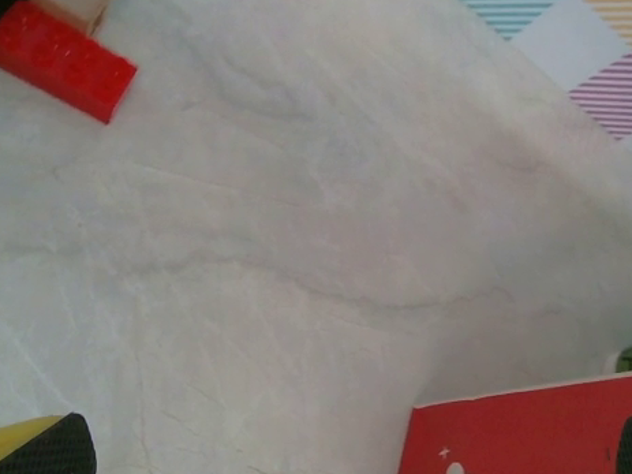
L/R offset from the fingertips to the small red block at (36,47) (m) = left: 0.158
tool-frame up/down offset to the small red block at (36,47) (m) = up: 0.044
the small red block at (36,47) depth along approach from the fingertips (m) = 0.214
